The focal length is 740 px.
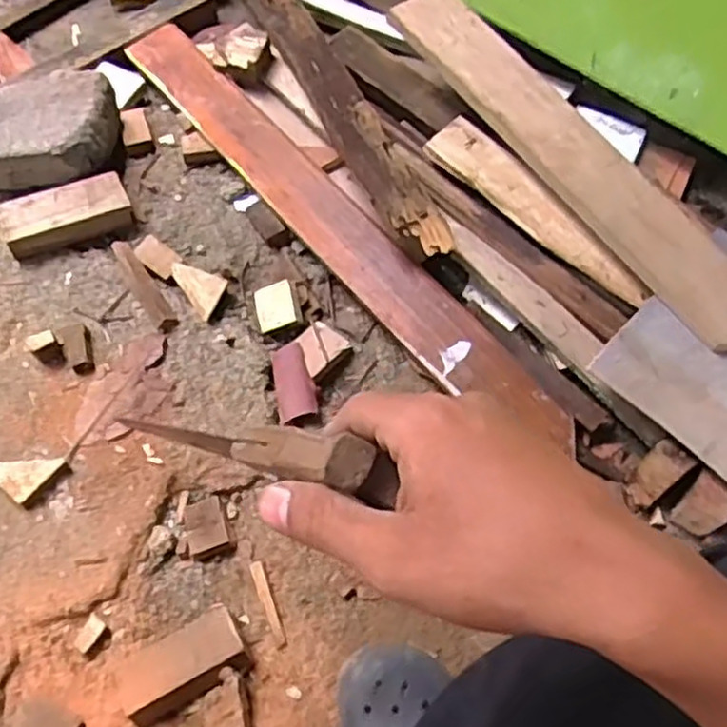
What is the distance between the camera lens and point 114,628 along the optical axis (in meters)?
0.75

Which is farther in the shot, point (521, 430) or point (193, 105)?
point (193, 105)

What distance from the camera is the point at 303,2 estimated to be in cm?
109.8

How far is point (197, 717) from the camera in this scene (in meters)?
0.72

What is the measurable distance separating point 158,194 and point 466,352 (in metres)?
0.48

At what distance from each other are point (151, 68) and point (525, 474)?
98.5 centimetres

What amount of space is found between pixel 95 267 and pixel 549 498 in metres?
0.82

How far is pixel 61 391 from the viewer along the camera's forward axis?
853 millimetres

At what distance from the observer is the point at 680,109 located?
96.0 centimetres

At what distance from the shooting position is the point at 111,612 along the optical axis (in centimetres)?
75.4

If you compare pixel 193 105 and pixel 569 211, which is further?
pixel 193 105

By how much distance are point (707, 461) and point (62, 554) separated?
2.200 feet

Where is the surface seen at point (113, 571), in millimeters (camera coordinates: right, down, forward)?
(-258, 215, 766)

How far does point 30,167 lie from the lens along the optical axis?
92.9cm

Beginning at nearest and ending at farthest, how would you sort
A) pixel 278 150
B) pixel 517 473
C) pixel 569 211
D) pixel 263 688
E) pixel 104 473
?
pixel 517 473 < pixel 263 688 < pixel 104 473 < pixel 569 211 < pixel 278 150

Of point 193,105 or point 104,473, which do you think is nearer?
point 104,473

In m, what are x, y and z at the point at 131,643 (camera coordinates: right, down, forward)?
(-0.231, 0.280, 0.741)

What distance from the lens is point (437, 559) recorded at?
0.760ft

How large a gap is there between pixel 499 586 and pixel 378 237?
72.4 centimetres

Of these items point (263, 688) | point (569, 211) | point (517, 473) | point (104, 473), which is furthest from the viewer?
point (569, 211)

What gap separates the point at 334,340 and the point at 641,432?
14.45 inches

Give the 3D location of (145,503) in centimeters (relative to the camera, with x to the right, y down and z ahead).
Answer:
(-23.5, 15.1, 80.0)

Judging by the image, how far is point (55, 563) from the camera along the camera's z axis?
762 millimetres
